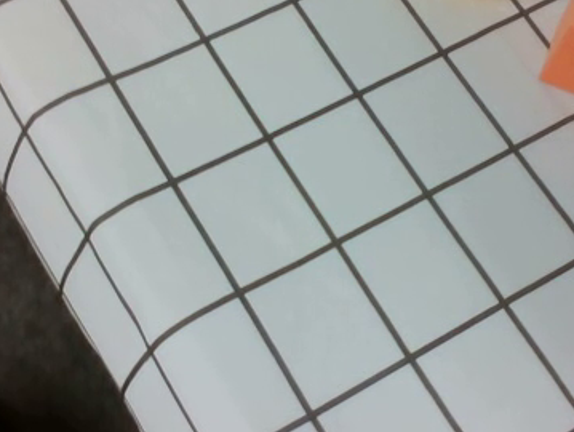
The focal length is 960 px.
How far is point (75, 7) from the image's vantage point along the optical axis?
0.380m

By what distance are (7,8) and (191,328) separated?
14.8cm

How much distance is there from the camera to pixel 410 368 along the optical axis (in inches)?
13.24

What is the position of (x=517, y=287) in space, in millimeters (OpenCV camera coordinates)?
(84, 26, 351)

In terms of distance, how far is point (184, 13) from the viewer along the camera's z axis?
1.257 feet

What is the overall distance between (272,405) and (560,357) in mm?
103

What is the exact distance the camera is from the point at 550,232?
1.183ft

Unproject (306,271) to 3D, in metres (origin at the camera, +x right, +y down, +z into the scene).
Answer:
(0.007, 0.020, 0.347)

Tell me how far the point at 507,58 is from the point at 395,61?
0.046m

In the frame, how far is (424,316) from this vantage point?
34.4 centimetres

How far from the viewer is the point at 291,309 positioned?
1.119 feet

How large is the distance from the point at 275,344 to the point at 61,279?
91 mm

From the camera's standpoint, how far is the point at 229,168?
14.16 inches

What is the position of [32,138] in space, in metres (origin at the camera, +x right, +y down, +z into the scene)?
(-0.096, -0.030, 0.367)

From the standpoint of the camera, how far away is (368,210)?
1.174ft

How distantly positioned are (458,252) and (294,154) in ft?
0.232

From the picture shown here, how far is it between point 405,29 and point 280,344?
141mm

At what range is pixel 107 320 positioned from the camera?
354mm
